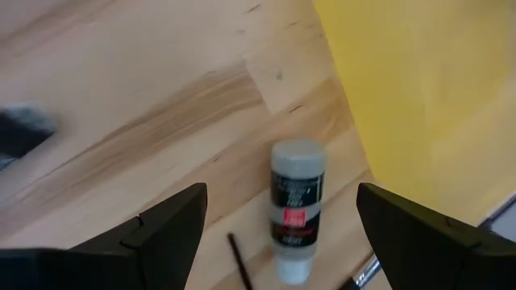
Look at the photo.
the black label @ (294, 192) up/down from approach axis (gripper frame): down 1 inch
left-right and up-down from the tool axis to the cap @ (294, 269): right 1 inch, down 3 inches
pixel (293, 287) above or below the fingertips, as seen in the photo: below
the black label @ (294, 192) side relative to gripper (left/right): right
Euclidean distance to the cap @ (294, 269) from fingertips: 4 inches
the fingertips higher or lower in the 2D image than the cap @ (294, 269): higher
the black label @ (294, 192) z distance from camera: 6 inches
